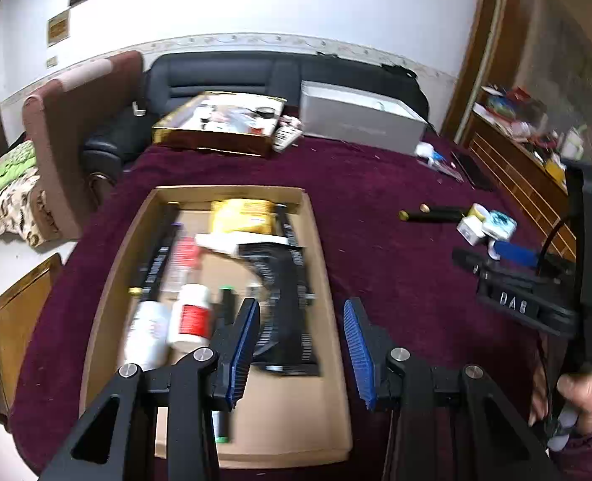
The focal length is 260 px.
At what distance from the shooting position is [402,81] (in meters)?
1.334

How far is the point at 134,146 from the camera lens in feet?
3.417

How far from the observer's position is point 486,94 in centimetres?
95.1

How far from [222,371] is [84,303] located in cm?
24.6

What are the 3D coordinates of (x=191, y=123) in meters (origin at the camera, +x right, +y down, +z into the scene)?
(-0.236, -0.264, 0.502)

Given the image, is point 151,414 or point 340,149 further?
point 340,149

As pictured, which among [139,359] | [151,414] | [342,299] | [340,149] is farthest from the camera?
[340,149]

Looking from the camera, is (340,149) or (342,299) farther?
(340,149)

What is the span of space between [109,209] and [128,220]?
0.050m

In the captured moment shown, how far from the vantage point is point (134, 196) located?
0.329m

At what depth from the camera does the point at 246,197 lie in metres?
0.328

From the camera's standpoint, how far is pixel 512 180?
878mm

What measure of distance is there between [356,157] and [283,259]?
361mm

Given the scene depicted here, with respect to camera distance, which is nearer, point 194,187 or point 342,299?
point 342,299

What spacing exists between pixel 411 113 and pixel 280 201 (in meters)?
0.477

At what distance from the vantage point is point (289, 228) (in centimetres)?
31.0

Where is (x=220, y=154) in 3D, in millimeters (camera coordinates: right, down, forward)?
(-140, -158, 443)

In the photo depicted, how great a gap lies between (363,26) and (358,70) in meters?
0.374

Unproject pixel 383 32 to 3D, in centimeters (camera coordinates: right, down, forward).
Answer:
(57.9, -140.1, 123.5)

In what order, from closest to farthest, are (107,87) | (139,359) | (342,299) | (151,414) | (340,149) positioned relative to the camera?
(151,414) → (139,359) → (342,299) → (340,149) → (107,87)

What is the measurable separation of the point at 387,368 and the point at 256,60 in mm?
1612

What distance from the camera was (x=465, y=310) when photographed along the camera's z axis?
270 mm

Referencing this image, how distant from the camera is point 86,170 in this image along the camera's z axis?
989 mm
